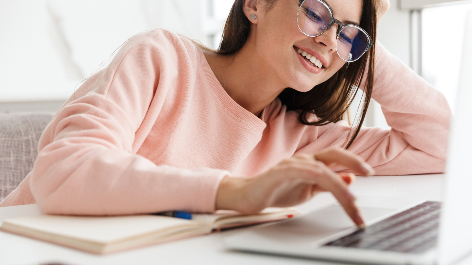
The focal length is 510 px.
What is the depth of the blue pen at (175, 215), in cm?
66.7
